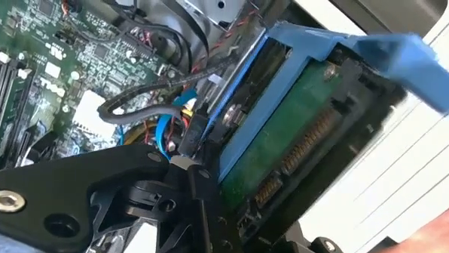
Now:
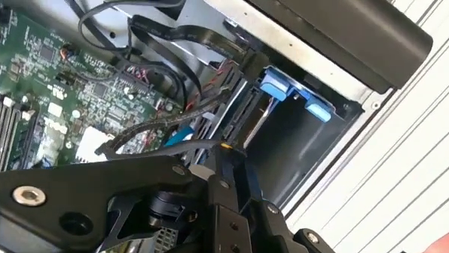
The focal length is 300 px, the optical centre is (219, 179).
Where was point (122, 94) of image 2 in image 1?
[124, 58]
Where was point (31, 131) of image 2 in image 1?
[26, 91]
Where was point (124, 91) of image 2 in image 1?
[126, 54]
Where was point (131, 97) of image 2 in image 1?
[133, 60]
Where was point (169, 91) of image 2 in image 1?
[173, 57]
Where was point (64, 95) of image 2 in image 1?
[63, 55]
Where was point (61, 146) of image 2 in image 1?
[57, 109]
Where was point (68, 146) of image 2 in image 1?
[65, 109]
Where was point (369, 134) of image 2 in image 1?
hidden
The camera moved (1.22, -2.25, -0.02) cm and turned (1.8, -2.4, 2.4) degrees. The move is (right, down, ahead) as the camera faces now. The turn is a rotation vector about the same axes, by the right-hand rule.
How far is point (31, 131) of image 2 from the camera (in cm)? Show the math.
Match in image 1: (26, 91)
Lens distortion: small
Corrected for the turn = (26, 91) rotated by (-1.8, 2.4, -2.4) degrees = (42, 111)
Parallax in y = 111 - 131 = -20 px
Pixels from centre = 111 - 179 = -68 px
Depth = (focal length * move down - pixels from centre * move ahead) / parallax = (300 * (-2.25) - (-68) * (-0.02)) / (-20) = (-675 - 1.36) / (-20) = -676.36 / (-20) = 33.8 cm
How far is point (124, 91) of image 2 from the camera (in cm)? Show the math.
Match in image 1: (126, 54)
Lens distortion: small
Corrected for the turn = (126, 54) rotated by (-1.8, 2.4, -2.4) degrees = (136, 70)
Parallax in y = 70 - 91 = -21 px
Pixels from centre = 70 - 179 = -109 px
Depth = (focal length * move down - pixels from centre * move ahead) / parallax = (300 * (-2.25) - (-109) * (-0.02)) / (-21) = (-675 - 2.18) / (-21) = -677.18 / (-21) = 32.2 cm
